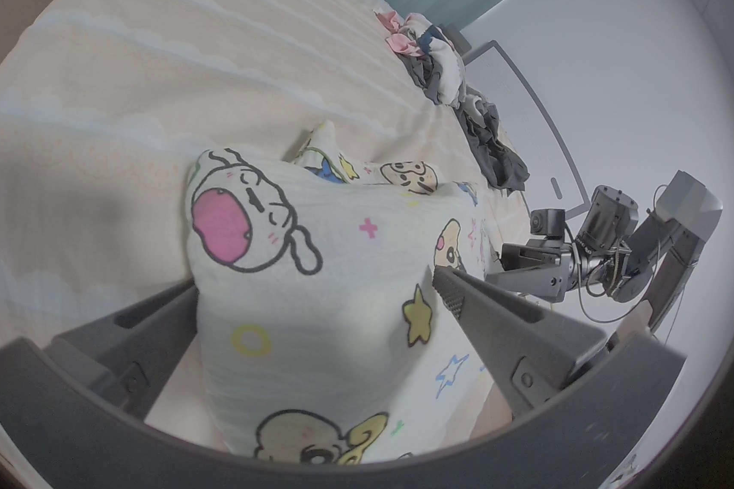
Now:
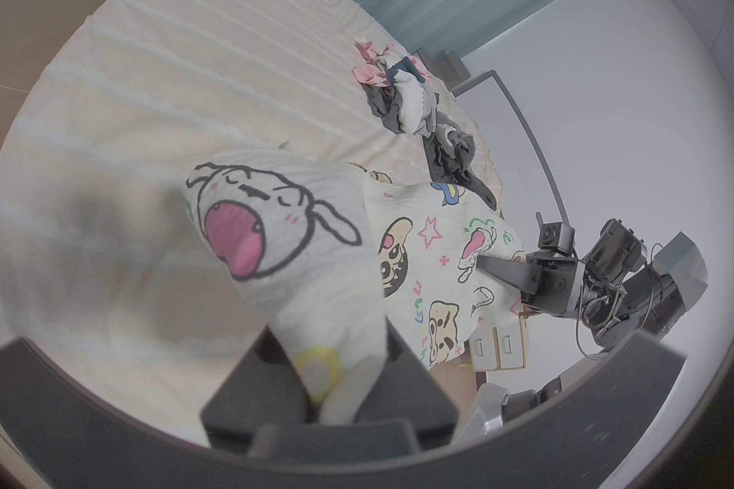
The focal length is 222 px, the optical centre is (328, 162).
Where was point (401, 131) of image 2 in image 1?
[440, 102]
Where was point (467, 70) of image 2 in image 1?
[467, 42]
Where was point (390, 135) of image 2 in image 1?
[433, 107]
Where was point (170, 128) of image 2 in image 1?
[235, 92]
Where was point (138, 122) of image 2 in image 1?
[185, 84]
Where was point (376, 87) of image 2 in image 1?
[412, 56]
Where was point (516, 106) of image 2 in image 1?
[521, 74]
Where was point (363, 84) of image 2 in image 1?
[398, 54]
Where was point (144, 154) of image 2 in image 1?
[206, 132]
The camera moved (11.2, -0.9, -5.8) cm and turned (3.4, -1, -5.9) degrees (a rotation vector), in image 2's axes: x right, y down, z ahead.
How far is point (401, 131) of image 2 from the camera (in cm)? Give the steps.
Match in image 1: (440, 102)
Lens distortion: too large to triangulate
Depth: about 59.6 cm
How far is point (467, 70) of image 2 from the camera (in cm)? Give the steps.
Match in image 1: (467, 42)
Lens distortion: too large to triangulate
Depth: about 169.4 cm
